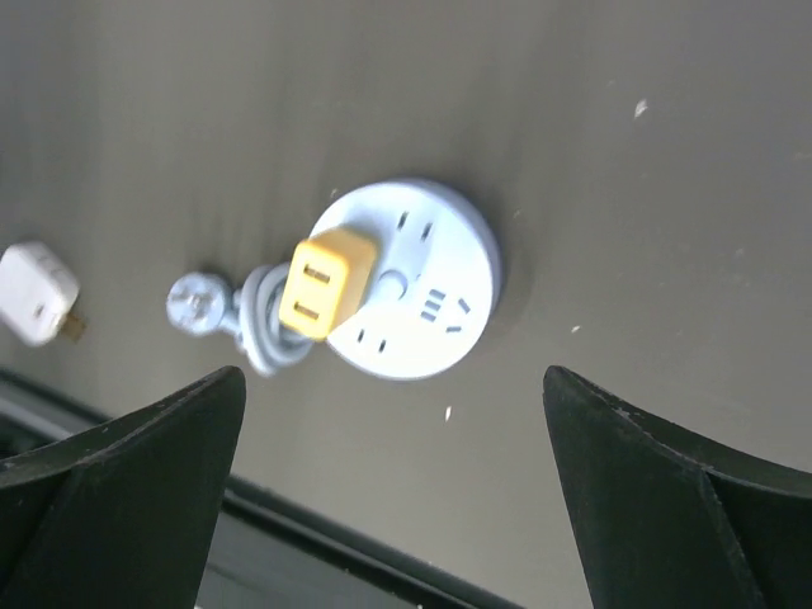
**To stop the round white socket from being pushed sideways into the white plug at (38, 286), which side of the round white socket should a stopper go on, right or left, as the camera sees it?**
left

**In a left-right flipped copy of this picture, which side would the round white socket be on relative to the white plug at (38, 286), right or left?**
left

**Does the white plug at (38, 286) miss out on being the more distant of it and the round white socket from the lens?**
no

